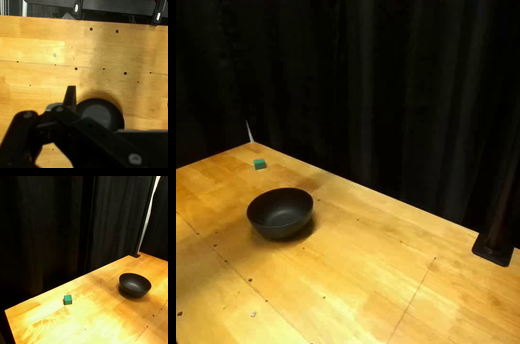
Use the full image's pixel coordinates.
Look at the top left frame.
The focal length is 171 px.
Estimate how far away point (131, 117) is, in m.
0.561
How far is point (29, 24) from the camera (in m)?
0.556
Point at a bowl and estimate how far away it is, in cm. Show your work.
Pixel: (103, 114)
Opposite edges: (79, 102), (124, 122)
Size in pixels = √((124 - 79)² + (122 - 102)²) = 49 px
Actual size ≈ 15.2 cm
Distance = focal length · actual size / size in pixels = 171 · 15.2 / 49 = 53.0 cm
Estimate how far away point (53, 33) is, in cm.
55.2
